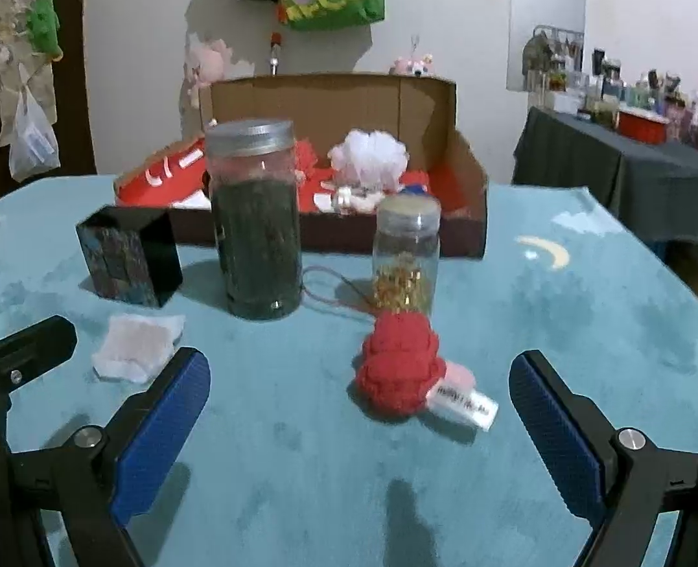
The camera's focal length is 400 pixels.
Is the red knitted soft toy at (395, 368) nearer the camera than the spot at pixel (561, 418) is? No
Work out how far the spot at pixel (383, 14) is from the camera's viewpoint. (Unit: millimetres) 1032 millimetres
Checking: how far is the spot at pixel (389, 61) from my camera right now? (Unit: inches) 47.4 inches
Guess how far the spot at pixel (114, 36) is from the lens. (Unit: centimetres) 122.3 centimetres
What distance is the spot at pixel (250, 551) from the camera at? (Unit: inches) 5.2 inches
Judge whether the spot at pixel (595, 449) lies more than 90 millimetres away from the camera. No
